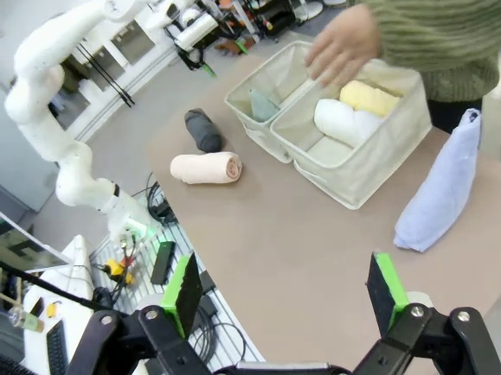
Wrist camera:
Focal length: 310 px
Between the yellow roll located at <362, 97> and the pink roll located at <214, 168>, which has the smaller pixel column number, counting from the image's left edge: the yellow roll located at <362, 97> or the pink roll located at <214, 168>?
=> The pink roll.
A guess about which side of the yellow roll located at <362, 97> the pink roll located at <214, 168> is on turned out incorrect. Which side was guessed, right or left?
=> Right.
